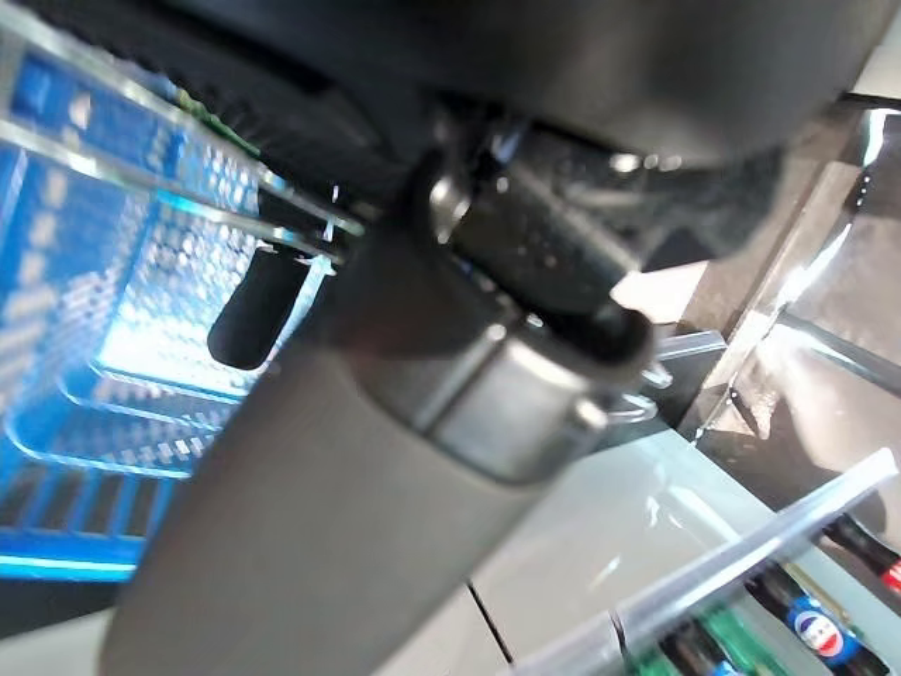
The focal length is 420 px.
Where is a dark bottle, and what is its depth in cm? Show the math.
Location: (775, 587)
Endpoints: (804, 642), (830, 614)
Apparent size = sqrt((830 - 804)^2 + (642 - 614)^2) = 38 px
True size: about 5.0 cm
Distance = focal length * true size / apparent size = 420 * 5.0 / 38 = 55.3 cm
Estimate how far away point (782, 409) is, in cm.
109.7
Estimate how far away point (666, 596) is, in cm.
49.0
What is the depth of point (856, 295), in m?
0.957
